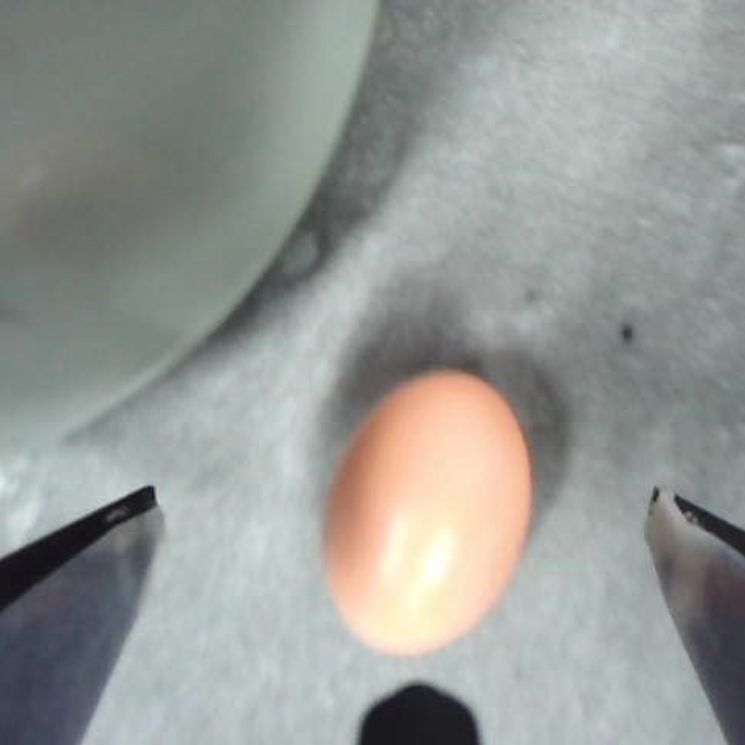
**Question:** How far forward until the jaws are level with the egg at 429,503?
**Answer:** 0.6 centimetres

